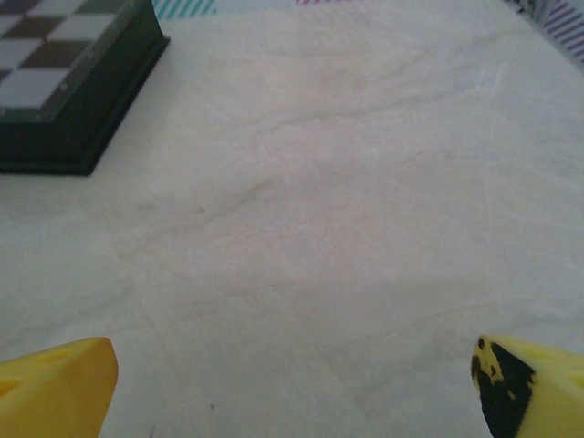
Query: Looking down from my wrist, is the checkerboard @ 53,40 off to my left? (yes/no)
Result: yes
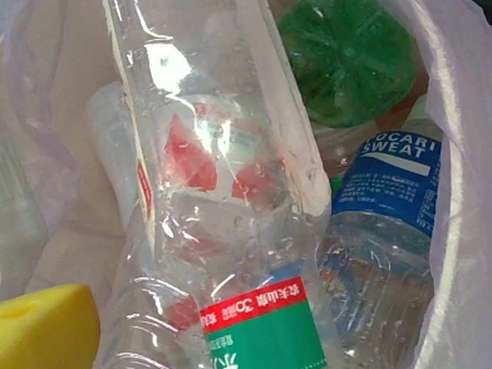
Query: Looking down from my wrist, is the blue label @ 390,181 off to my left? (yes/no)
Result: no
